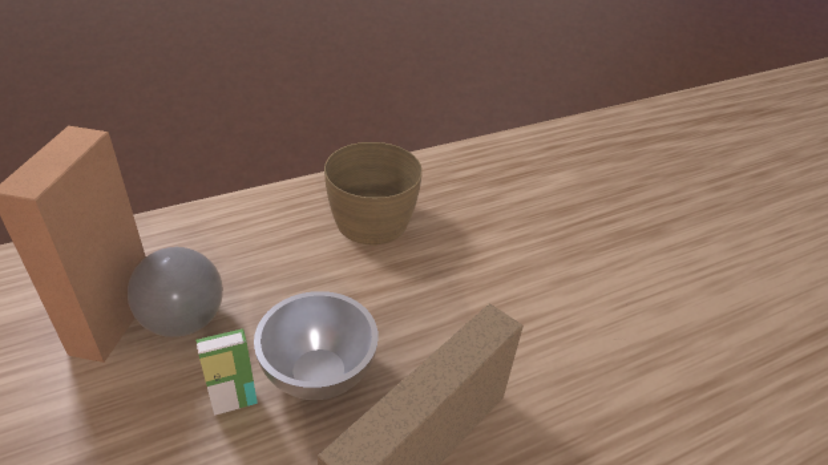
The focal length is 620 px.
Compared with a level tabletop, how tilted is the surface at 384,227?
About 79°.

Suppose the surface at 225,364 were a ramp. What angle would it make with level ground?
About 90°.

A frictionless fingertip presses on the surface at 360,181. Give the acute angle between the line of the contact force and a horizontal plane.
About 12°.

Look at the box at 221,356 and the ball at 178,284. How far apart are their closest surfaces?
About 4.8 cm.

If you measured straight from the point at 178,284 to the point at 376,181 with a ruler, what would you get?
About 23.2 cm.

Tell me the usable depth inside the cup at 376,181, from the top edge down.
About 5.4 cm.

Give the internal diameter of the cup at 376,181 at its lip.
About 8.4 cm.

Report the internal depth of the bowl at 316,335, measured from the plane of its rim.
About 3.8 cm.

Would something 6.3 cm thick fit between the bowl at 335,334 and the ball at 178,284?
Nope.

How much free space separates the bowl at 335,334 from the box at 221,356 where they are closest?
About 0.5 cm.

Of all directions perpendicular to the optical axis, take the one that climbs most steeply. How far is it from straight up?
About 41°.

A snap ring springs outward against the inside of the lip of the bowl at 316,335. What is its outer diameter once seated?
About 7.5 cm.

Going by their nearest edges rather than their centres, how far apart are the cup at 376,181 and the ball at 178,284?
About 11.8 cm.

